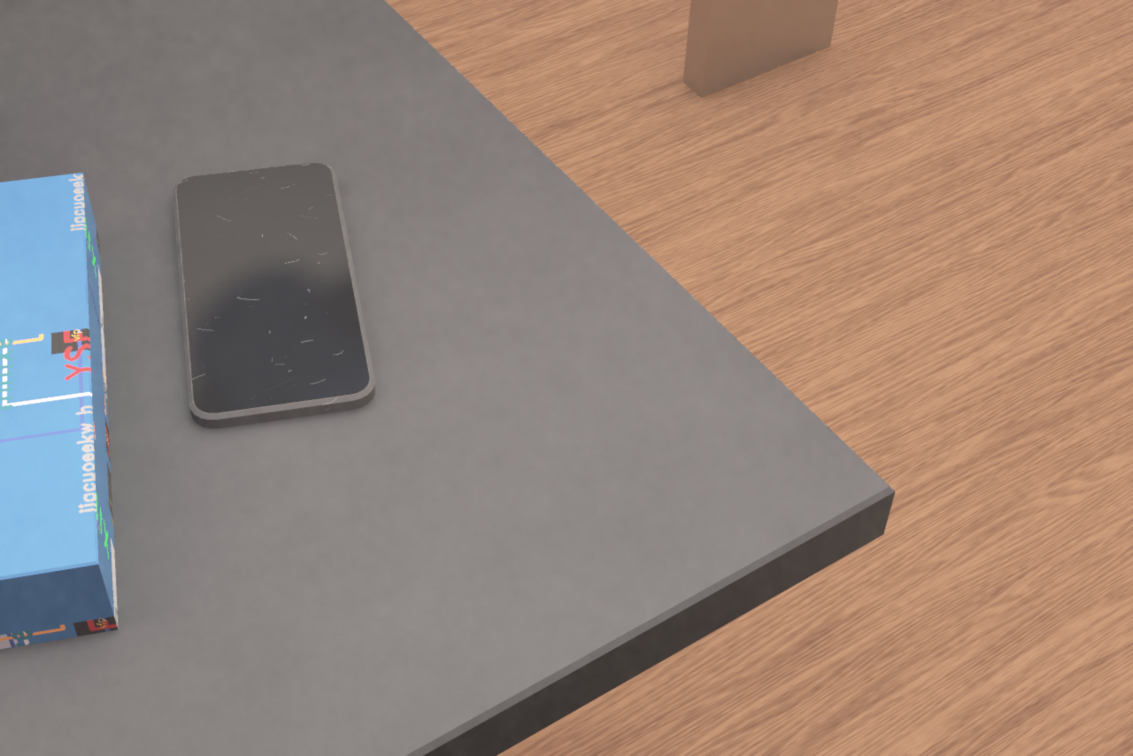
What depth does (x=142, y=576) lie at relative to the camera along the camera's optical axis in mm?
558

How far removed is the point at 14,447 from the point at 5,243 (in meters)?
0.108

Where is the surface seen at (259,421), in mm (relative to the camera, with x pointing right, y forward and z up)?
(-117, 607, -17)

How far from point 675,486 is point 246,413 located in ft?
0.538

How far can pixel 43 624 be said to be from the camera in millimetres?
531

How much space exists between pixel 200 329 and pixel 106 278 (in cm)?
6.0

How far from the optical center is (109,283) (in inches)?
26.01

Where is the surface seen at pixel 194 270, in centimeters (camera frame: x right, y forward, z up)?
(-15.3, 65.6, 4.4)

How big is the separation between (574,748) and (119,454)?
860 mm

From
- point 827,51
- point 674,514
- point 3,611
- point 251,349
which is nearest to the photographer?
point 3,611

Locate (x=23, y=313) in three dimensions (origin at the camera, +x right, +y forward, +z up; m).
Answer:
(-0.201, 0.593, 0.024)

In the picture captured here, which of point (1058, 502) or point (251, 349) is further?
point (1058, 502)

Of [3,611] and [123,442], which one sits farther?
[123,442]

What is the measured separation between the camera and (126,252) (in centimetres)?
67.4

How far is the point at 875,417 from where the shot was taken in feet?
5.471

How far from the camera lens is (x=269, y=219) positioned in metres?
0.679

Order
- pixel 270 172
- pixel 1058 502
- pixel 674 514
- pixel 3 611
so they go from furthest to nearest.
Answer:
1. pixel 1058 502
2. pixel 270 172
3. pixel 674 514
4. pixel 3 611

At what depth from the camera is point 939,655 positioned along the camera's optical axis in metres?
1.464

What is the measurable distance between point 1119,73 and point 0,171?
68.35 inches

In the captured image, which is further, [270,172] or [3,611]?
[270,172]

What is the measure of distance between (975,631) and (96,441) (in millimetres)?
1095

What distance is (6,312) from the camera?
1.946 ft

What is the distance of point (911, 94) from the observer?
81.19 inches
